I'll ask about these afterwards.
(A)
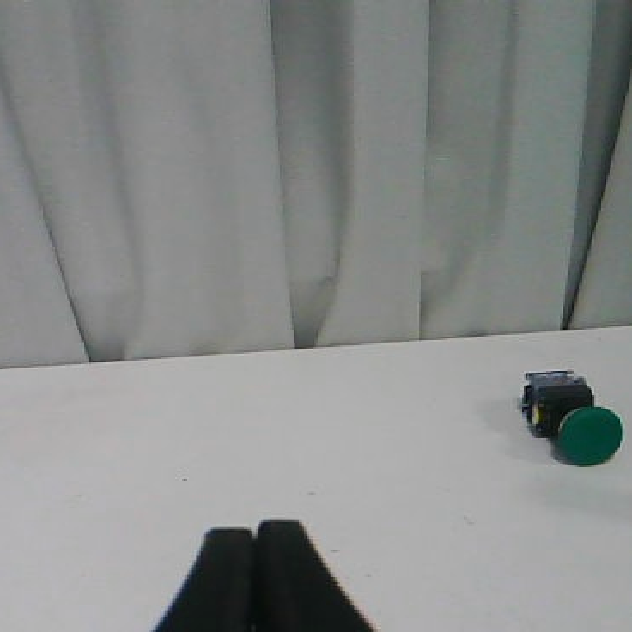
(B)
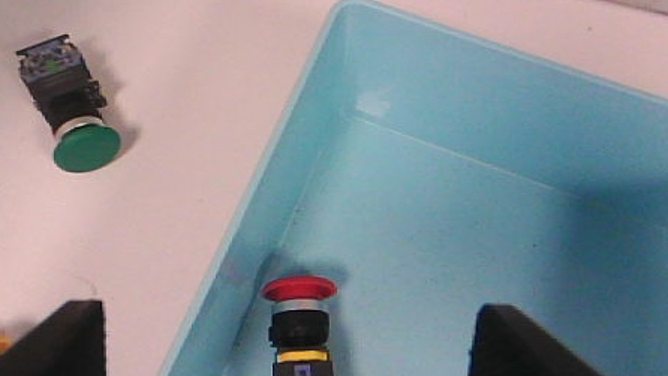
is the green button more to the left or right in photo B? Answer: Left
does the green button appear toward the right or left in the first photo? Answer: Right
